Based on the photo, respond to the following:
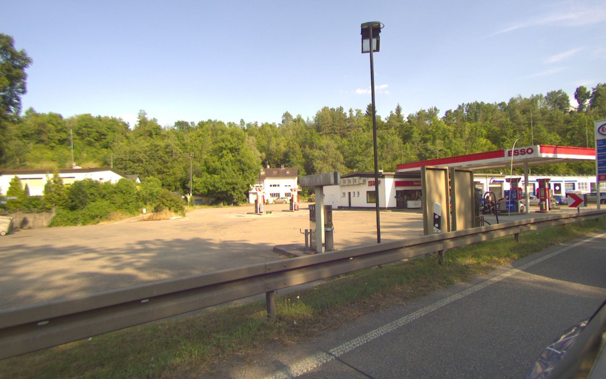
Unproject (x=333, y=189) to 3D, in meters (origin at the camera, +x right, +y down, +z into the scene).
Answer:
(4.50, -0.01, 47.74)

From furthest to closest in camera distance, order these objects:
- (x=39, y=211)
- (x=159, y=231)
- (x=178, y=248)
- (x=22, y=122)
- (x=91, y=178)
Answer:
(x=91, y=178), (x=39, y=211), (x=22, y=122), (x=159, y=231), (x=178, y=248)

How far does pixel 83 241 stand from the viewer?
15.4 meters

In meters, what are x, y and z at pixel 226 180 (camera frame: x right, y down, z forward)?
(-15.64, -1.83, 65.74)

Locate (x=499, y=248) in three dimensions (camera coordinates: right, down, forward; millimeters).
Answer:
(4715, 1348, 7892)

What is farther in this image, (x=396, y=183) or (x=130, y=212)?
(x=130, y=212)

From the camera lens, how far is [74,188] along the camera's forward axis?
127 ft

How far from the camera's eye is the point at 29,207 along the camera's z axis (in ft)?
125

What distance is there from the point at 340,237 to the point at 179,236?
8.28m

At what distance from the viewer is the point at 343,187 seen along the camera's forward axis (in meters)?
45.5

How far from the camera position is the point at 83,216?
38.0 metres

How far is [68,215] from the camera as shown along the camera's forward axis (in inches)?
1506

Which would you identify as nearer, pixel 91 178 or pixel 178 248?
pixel 178 248

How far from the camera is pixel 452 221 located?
331 inches

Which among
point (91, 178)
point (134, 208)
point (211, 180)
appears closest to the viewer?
point (91, 178)

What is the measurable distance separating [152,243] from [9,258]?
4714mm

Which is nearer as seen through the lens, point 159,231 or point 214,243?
point 214,243

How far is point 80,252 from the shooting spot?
12115 mm

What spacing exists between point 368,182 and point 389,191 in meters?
3.39

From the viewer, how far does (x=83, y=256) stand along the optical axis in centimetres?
1120

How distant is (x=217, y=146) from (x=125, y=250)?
58176 mm

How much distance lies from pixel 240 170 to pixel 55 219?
35696 millimetres

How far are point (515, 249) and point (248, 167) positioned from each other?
212 feet
